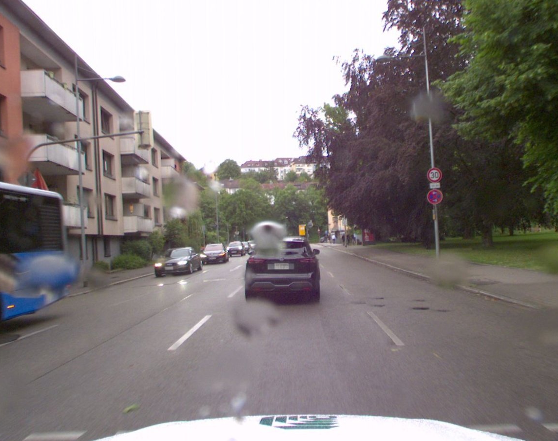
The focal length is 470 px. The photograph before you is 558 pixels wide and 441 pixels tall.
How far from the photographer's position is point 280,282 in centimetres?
1055

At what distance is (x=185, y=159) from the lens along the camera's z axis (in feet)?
190

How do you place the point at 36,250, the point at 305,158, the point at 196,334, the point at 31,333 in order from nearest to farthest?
the point at 196,334
the point at 31,333
the point at 36,250
the point at 305,158

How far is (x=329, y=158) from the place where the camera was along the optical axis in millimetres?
44482

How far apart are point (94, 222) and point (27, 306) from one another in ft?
63.6

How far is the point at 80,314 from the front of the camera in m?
11.5

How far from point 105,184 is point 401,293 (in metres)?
23.5

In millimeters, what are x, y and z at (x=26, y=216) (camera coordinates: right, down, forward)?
(-5549, -80, 10531)

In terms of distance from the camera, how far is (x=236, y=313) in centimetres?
982

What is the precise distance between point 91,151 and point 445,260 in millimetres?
20978

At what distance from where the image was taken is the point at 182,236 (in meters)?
45.4

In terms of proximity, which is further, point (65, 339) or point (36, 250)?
point (36, 250)

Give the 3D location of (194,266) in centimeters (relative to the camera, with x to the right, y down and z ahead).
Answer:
(-460, 250, 2576)

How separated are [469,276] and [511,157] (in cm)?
1515

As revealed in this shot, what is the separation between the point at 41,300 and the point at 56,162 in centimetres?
1292

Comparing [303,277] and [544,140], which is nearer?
[303,277]

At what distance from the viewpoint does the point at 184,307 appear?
1108cm

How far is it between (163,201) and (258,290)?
124ft

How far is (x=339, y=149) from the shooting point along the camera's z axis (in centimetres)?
4459

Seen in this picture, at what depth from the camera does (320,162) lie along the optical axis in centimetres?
4553

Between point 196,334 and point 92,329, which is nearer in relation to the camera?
point 196,334

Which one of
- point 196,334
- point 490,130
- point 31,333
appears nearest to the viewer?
point 196,334

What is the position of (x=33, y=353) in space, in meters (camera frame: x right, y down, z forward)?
(-3.66, 1.96, 7.09)
